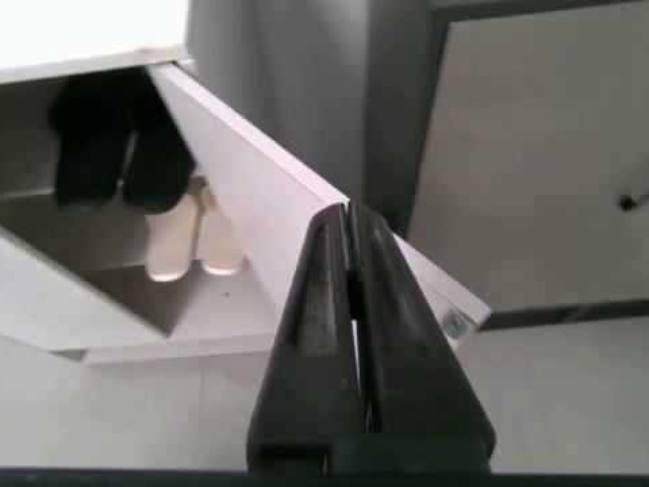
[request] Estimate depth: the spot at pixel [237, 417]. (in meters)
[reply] 1.078 m.
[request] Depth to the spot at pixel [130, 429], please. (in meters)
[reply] 1.070 m.
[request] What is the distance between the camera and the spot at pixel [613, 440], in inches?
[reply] 40.4 in.
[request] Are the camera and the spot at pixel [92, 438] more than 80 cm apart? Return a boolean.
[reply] True
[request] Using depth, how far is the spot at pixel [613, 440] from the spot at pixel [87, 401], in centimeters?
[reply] 126.5 cm.
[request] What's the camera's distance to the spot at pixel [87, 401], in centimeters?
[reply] 109.3 cm.
